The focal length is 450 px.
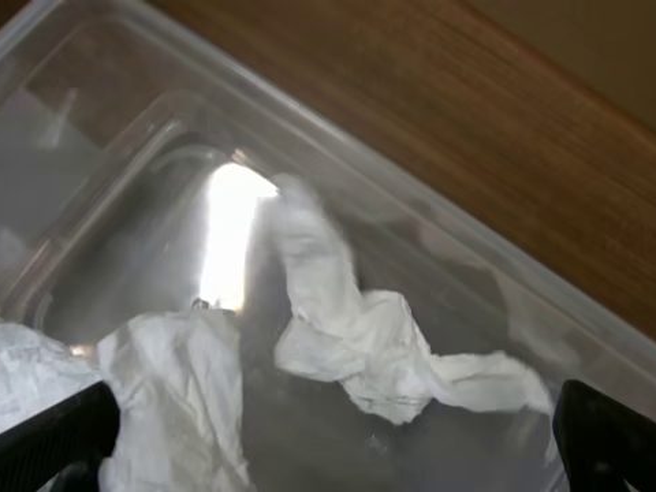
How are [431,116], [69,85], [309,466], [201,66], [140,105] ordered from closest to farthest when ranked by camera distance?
1. [201,66]
2. [69,85]
3. [309,466]
4. [140,105]
5. [431,116]

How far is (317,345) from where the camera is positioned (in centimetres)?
22.4

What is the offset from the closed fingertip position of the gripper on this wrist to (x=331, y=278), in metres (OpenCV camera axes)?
(0.000, -0.018, 0.134)

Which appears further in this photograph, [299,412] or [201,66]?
[299,412]

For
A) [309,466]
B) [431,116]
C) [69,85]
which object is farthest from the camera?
[431,116]

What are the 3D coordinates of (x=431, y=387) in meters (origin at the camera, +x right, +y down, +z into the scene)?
(0.049, 0.068, 0.210)

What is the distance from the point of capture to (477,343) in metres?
0.233

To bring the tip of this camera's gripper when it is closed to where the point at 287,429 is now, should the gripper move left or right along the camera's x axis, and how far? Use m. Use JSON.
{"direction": "left", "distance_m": 0.023}

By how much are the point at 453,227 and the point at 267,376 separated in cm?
13.1

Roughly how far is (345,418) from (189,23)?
0.261m

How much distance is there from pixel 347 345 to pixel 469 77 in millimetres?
181

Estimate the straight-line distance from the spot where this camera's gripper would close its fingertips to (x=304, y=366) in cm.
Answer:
13.5

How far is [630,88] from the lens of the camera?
0.256 m

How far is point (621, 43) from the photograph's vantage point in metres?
0.251

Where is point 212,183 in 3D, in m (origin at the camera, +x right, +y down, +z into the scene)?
(-0.067, -0.036, 0.261)

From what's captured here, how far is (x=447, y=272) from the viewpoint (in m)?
0.235

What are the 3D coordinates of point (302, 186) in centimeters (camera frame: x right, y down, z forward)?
(-1.4, -3.3, 25.0)

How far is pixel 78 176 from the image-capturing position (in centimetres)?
24.2

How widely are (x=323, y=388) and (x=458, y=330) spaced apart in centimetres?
7.9

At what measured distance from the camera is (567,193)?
25.5cm

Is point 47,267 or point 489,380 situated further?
point 47,267

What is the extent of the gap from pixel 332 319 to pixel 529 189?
5.50 inches

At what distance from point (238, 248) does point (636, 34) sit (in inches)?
10.23

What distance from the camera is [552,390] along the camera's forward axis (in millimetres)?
222

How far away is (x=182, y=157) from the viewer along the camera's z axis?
26.6 cm

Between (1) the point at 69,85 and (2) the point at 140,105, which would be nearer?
(1) the point at 69,85

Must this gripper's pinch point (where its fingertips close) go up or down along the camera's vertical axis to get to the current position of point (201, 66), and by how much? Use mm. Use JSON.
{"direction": "up", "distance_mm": 104}
